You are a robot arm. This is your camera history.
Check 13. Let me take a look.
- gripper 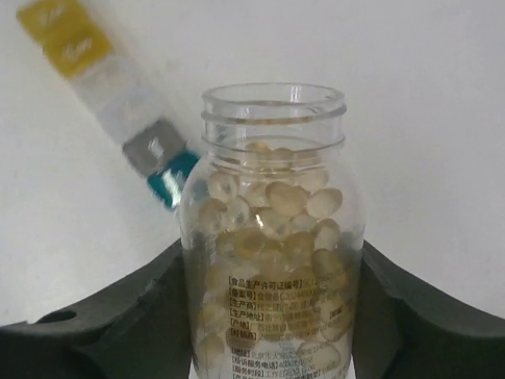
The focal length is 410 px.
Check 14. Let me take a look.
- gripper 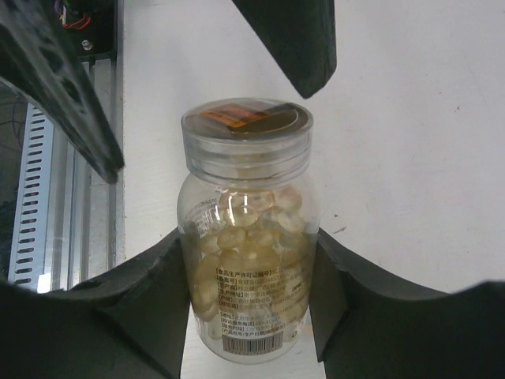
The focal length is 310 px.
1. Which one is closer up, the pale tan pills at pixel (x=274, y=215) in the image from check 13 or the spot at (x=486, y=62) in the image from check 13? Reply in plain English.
The pale tan pills at pixel (x=274, y=215) in the image from check 13 is closer to the camera.
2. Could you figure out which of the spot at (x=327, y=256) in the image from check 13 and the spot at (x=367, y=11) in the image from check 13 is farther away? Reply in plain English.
Looks like the spot at (x=367, y=11) in the image from check 13.
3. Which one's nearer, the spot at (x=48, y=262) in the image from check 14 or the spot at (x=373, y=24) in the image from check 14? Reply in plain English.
Closer: the spot at (x=48, y=262) in the image from check 14
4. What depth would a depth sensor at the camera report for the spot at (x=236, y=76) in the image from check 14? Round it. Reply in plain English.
I'd estimate 40cm.
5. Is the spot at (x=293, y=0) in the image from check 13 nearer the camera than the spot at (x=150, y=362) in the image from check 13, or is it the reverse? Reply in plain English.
Going with the spot at (x=150, y=362) in the image from check 13.
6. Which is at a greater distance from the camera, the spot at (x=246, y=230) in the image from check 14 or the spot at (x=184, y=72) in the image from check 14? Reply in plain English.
My answer is the spot at (x=184, y=72) in the image from check 14.
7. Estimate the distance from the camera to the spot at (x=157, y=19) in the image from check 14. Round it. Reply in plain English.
I'd say 43cm.
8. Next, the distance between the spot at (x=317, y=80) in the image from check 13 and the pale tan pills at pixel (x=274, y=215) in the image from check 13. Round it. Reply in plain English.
Somewhere around 26cm.
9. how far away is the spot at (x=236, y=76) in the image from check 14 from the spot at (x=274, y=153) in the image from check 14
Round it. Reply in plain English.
They're about 35cm apart.
